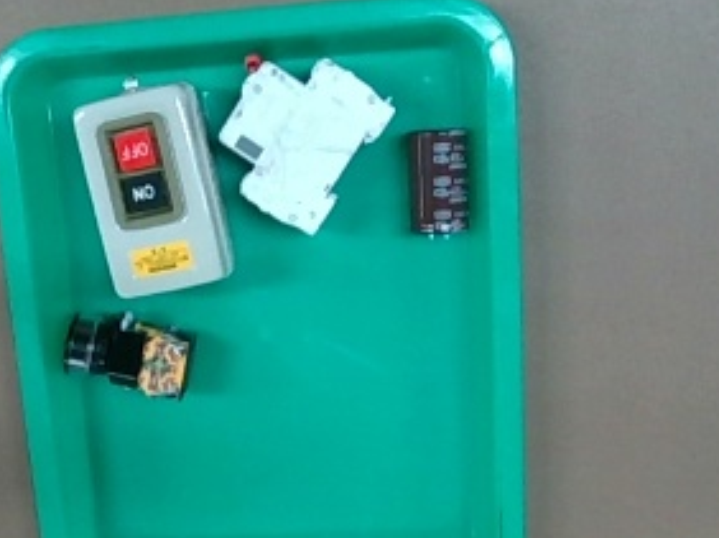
Estimate the distance between the camera and the point at column 225, row 370. -> 53.6 centimeters
Could you estimate how far the point at column 376, row 67 is from the camera? -> 51.3 centimeters
Can you tell how far the point at column 666, row 309 is from the camera? -> 53.1 centimeters
Not the pixel distance, the real one: how far is the point at column 376, row 67 from the point at column 692, row 246? -> 18.4 centimeters
Find the real distance, not the image one, between the point at column 16, row 187 and the point at column 666, row 309. -> 34.0 centimeters
What depth would a depth sensor at the camera report for the point at column 16, row 187? -> 49.2 centimeters
